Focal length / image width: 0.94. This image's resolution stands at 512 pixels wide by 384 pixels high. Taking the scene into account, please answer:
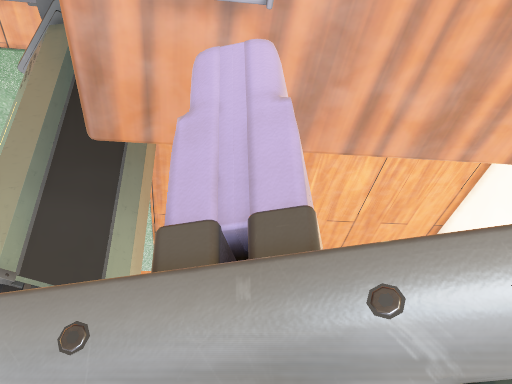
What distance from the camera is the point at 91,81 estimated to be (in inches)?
18.75

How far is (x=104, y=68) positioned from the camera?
46.4cm

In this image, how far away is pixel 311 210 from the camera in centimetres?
8.0

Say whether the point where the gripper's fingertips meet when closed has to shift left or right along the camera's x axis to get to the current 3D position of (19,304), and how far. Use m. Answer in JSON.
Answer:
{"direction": "left", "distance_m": 0.034}

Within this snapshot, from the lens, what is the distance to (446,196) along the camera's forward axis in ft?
6.93

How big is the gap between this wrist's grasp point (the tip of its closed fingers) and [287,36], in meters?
0.34

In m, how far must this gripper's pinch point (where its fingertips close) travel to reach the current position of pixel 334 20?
0.34

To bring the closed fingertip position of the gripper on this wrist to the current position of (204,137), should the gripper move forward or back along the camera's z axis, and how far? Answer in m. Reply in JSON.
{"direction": "back", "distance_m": 0.033}

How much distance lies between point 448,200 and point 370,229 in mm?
374

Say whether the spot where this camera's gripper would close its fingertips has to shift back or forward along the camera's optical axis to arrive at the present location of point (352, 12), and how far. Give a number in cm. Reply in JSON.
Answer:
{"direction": "forward", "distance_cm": 29.7}

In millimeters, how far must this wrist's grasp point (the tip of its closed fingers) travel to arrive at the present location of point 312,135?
426

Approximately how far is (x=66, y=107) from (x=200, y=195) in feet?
3.10

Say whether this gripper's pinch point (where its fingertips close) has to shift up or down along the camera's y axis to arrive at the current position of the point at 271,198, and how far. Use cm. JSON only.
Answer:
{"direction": "down", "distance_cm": 2.5}

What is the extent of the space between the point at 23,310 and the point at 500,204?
204.0 cm

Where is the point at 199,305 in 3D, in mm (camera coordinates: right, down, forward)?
(-8, 16, 67)

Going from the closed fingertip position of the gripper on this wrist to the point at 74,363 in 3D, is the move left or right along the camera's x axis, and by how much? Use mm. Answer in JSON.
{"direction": "left", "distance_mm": 23}

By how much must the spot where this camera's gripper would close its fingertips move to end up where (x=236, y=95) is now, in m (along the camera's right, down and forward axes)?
(-0.002, 0.004, -0.026)

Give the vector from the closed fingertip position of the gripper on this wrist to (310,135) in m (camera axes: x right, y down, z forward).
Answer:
(0.063, -0.040, 0.419)

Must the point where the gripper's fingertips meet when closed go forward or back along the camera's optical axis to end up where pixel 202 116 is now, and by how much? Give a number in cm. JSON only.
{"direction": "back", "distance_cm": 2.9}

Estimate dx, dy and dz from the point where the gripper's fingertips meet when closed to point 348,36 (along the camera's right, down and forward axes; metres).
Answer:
(0.087, -0.119, 0.317)
